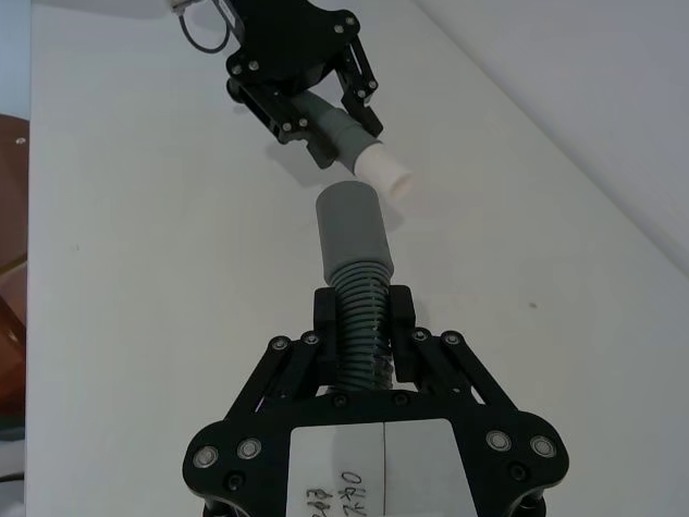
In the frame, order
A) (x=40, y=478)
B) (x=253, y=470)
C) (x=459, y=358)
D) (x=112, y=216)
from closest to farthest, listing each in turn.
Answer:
(x=253, y=470), (x=459, y=358), (x=40, y=478), (x=112, y=216)

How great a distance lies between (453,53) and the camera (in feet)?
1.569

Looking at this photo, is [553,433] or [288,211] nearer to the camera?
[553,433]

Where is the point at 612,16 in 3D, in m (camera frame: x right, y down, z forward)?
(0.223, -0.202, 0.353)

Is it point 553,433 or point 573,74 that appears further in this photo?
point 573,74

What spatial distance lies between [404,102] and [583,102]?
169 mm

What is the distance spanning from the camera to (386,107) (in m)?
0.408

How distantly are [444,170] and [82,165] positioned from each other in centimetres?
28.9

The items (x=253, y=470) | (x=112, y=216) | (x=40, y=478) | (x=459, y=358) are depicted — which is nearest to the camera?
(x=253, y=470)

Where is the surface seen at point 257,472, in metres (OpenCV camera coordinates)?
(-0.021, 0.052, 0.102)

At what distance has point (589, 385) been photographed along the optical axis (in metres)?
0.265

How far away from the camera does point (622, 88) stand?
0.365 metres

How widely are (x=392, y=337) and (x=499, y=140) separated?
0.300m

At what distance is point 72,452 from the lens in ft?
0.704

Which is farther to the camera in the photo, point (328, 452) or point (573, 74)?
point (573, 74)

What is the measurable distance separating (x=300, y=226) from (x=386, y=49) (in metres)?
0.267

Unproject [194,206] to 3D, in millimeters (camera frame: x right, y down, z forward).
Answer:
(-109, -38, 310)

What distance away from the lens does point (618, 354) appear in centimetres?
27.9

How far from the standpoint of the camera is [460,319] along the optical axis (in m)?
0.285

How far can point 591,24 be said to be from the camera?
36.9 centimetres

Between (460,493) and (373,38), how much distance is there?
1.571 feet

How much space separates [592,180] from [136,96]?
16.22 inches

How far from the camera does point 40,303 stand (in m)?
0.259
